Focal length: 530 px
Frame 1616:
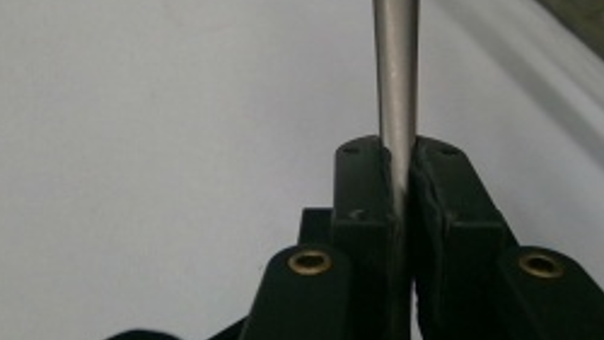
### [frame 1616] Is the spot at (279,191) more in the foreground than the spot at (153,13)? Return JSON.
{"answer": true}

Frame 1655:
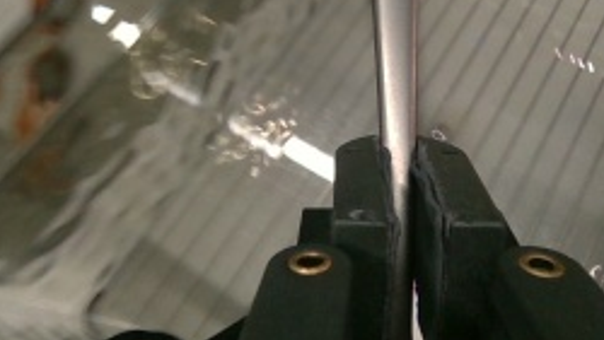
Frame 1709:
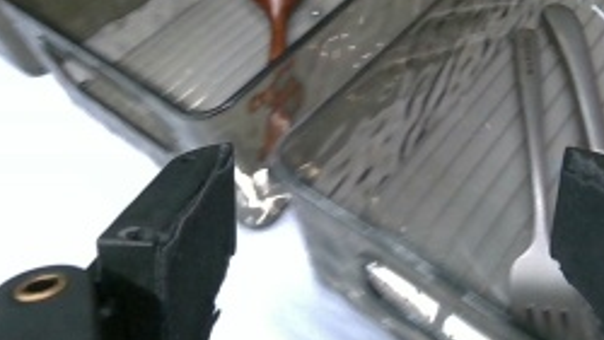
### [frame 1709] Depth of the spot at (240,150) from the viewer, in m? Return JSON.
{"answer_m": 0.187}

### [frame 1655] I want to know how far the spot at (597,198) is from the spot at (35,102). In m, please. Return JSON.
{"answer_m": 0.225}

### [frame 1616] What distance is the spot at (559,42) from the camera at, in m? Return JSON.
{"answer_m": 0.188}

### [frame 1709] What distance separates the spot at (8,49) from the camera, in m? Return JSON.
{"answer_m": 0.303}

